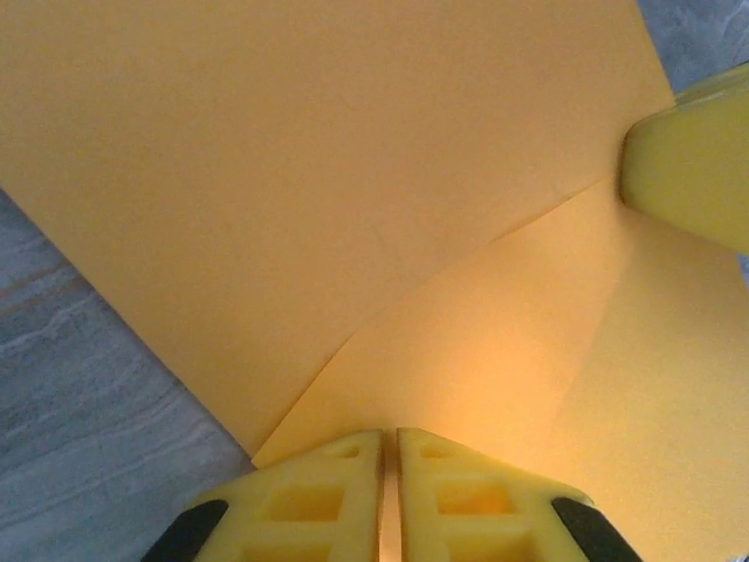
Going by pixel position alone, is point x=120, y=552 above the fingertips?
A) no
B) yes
A) no
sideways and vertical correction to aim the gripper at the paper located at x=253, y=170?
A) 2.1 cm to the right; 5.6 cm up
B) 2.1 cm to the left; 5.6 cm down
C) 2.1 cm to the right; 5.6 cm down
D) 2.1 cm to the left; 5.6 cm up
D) 2.1 cm to the left; 5.6 cm up
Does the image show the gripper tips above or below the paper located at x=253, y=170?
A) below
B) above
A) below
